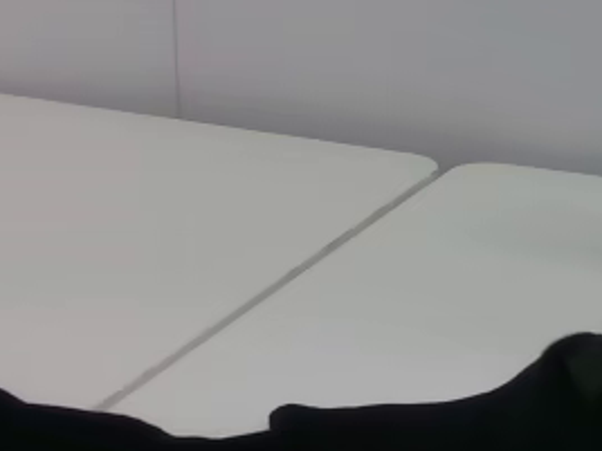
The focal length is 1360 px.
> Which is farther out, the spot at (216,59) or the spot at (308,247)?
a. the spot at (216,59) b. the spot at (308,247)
a
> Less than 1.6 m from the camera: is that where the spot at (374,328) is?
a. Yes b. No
a
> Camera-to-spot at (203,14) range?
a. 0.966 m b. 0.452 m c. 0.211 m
a
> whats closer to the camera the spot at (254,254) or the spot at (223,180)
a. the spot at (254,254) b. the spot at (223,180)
a
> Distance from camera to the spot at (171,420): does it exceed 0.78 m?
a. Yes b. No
b
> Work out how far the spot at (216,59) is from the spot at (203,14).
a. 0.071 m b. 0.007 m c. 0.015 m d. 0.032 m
d
